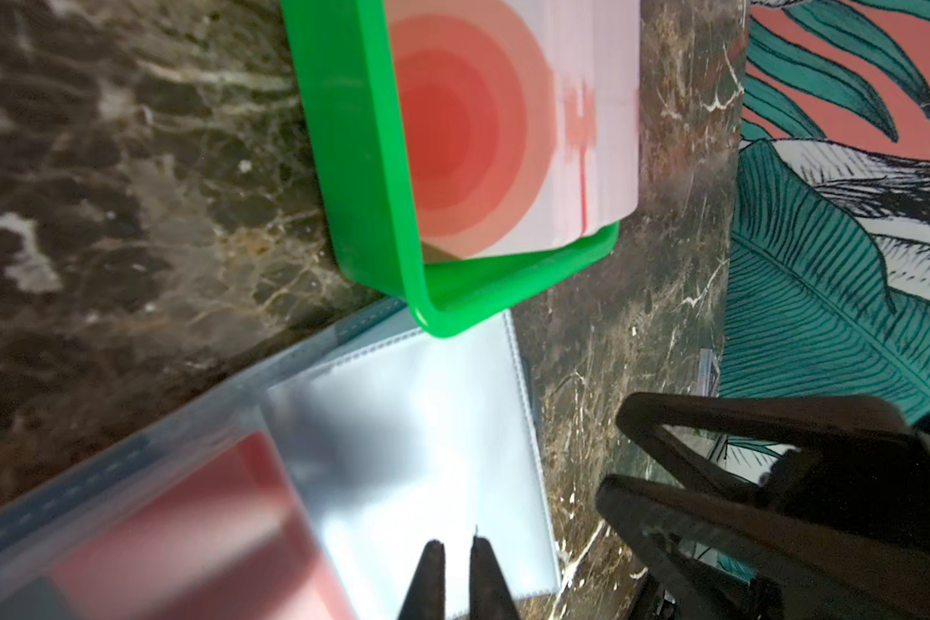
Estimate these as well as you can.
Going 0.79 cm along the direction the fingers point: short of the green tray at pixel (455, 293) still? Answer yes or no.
yes
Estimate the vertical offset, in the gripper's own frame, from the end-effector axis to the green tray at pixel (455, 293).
up: 5.7 cm
